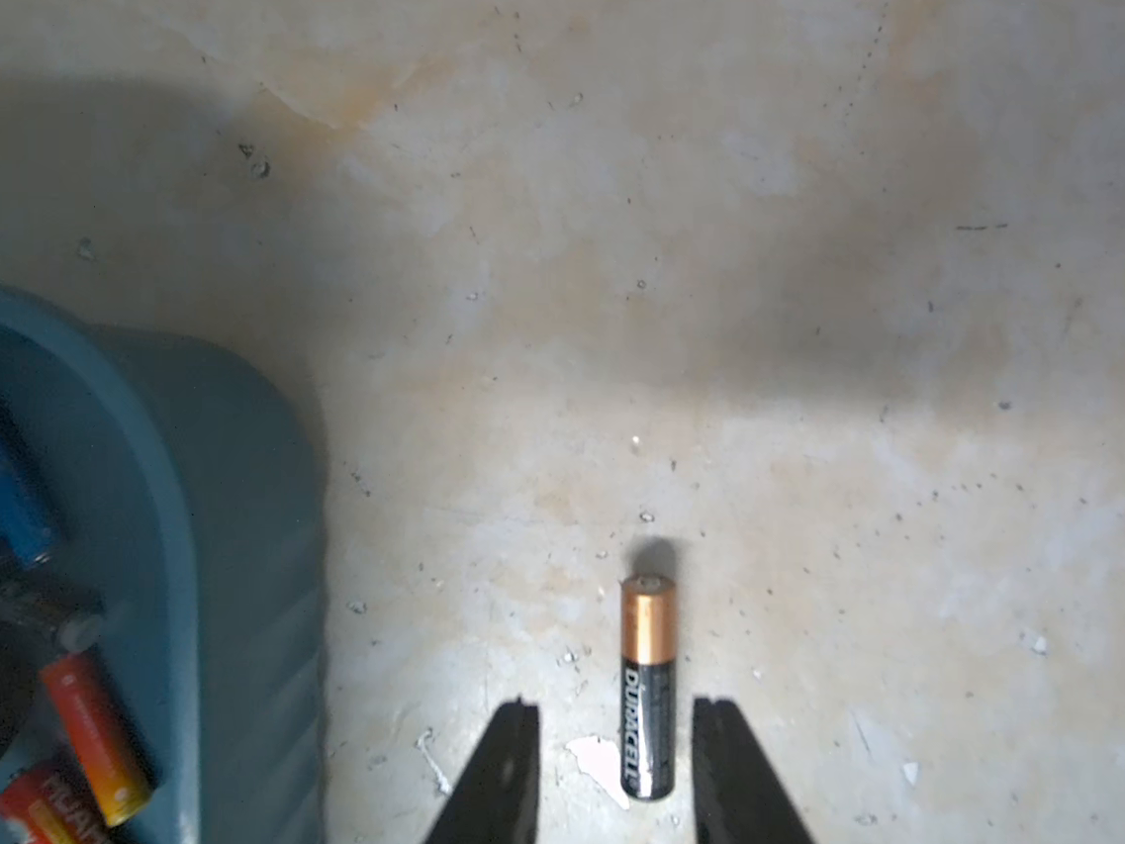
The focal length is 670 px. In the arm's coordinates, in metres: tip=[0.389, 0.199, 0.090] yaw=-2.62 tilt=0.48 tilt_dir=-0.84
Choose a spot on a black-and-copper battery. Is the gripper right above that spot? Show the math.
Black-and-copper battery: at (648, 594)
Going straight down, the gripper lands at: (631, 592)
Gap right in the image ≈ 0.004 m
Gap up in the image ≈ 0.000 m
Image right, in the arm's axes = (cos(yaw), sin(yaw)) = (cos(-2.62), sin(-2.62)) = (-0.867, -0.498)
Image up, in the arm's axes = (-sin(yaw), cos(yaw)) = (0.498, -0.867)
Move = gap right × image right + gap up × image up = 0.004 × (-0.867, -0.498) + 0.000 × (0.498, -0.867) = (-0.003, -0.002) m
New position = tip + move = (0.389, 0.199) + (-0.003, -0.002) = (0.386, 0.197) m
Length of the move = √((-0.003)² + (-0.002)²) = 0.004 m
Lined up (within 0.02 m)? 0.004 < 0.02, so yes
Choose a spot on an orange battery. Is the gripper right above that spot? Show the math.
Orange battery: at (74, 681)
Going straight down, the gripper lands at: (631, 592)
Gap right in the image ≈ -0.144 m
Gap up in the image ≈ -0.027 m
Image right, in the arm's axes = (cos(yaw), sin(yaw)) = (cos(-2.62), sin(-2.62)) = (-0.867, -0.498)
Image up, in the arm's axes = (-sin(yaw), cos(yaw)) = (0.498, -0.867)
Move = gap right × image right + gap up × image up = -0.144 × (-0.867, -0.498) + (-0.027) × (0.498, -0.867) = (0.111, 0.095) m
New position = tip + move = (0.389, 0.199) + (0.111, 0.095) = (0.500, 0.294) m
Length of the move = √(0.111² + 0.095²) = 0.146 m
Lined up (within 0.02 m)? 0.146 ≥ 0.02, so no
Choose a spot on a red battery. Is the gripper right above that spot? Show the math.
Red battery: at (47, 812)
Going straight down, the gripper lands at: (631, 592)
Gap right in the image ≈ -0.152 m
Gap up in the image ≈ -0.059 m
Image right, in the arm's axes = (cos(yaw), sin(yaw)) = (cos(-2.62), sin(-2.62)) = (-0.867, -0.498)
Image up, in the arm's axes = (-sin(yaw), cos(yaw)) = (0.498, -0.867)
Move = gap right × image right + gap up × image up = -0.152 × (-0.867, -0.498) + (-0.059) × (0.498, -0.867) = (0.102, 0.127) m
New position = tip + move = (0.389, 0.199) + (0.102, 0.127) = (0.491, 0.326) m
Length of the move = √(0.102² + 0.127²) = 0.163 m
Lined up (within 0.02 m)? 0.163 ≥ 0.02, so no
